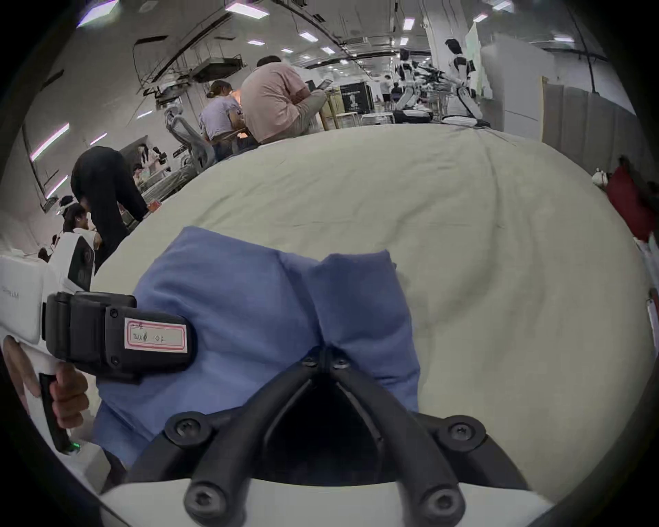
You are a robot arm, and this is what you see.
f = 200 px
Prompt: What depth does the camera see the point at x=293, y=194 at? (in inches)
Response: 10.9 inches.

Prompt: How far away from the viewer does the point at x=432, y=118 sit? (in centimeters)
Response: 246.6 centimeters.

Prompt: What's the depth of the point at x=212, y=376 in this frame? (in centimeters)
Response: 10.3 centimeters.

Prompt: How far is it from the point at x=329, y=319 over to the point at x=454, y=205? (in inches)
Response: 7.4 inches.

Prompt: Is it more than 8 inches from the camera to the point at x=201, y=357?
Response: No.

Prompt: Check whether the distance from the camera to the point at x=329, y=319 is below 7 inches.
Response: Yes.

